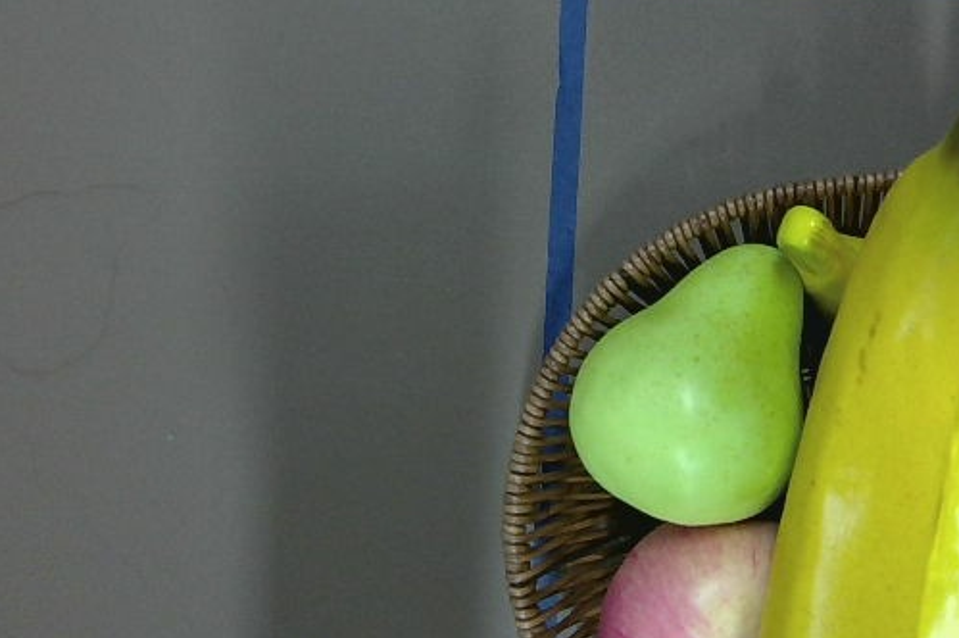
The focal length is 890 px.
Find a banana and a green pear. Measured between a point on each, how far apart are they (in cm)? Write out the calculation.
Banana: at (840, 619), depth ≈ 22.8 cm
Green pear: at (687, 408), depth ≈ 24.8 cm
Gap across the image ≈ 6.3 cm
Depth gap = 24.8 - 22.8 = 2.0 cm
Distance = √(gap across the image² + depth gap²) = √(6.3² + 2.0²) = 6.6 cm
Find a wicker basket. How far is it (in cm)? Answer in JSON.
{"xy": [565, 533], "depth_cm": 30.5}
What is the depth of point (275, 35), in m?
0.331
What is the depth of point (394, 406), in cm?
33.2
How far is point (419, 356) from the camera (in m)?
0.332
